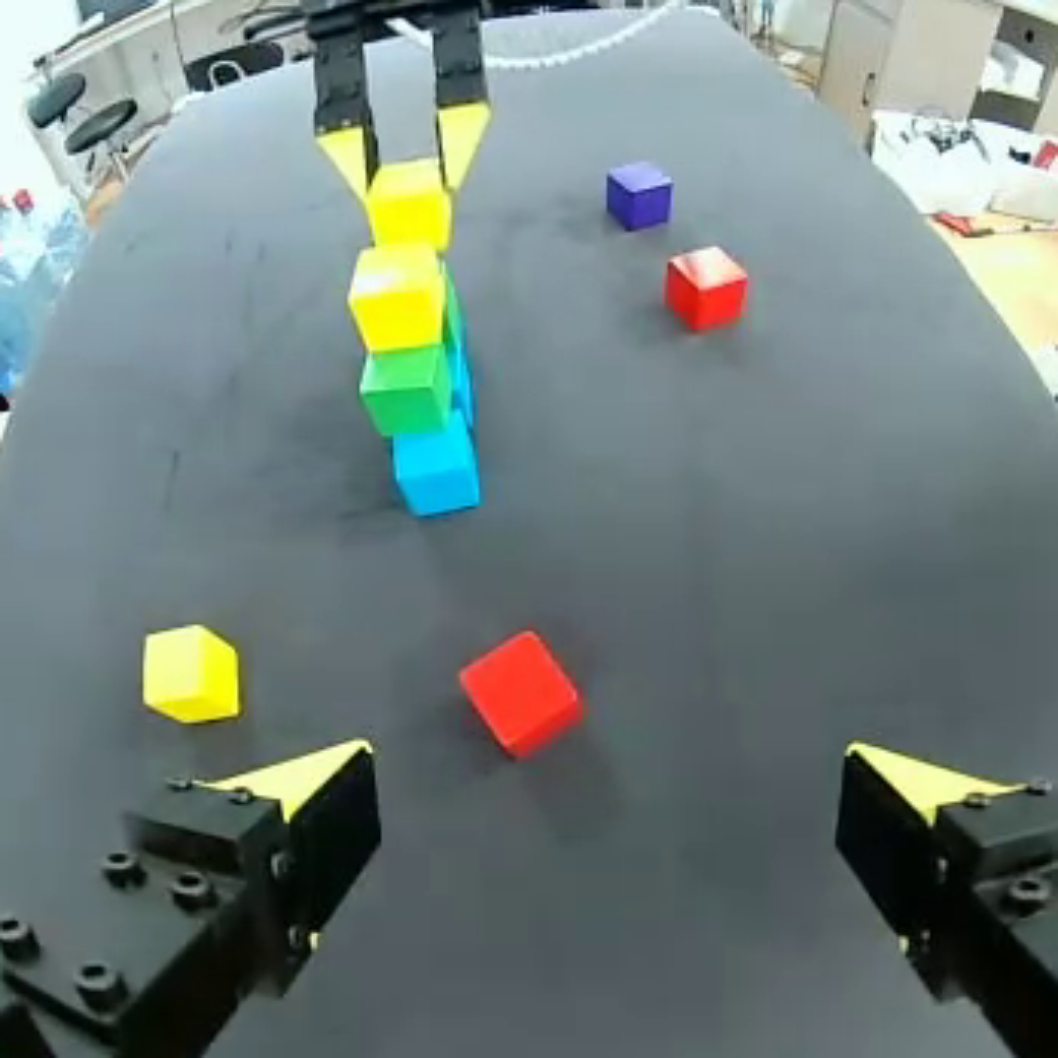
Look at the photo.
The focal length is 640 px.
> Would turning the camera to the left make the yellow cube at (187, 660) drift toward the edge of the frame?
no
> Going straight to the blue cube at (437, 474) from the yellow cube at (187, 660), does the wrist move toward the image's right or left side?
right
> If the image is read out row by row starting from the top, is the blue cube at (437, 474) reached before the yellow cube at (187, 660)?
yes
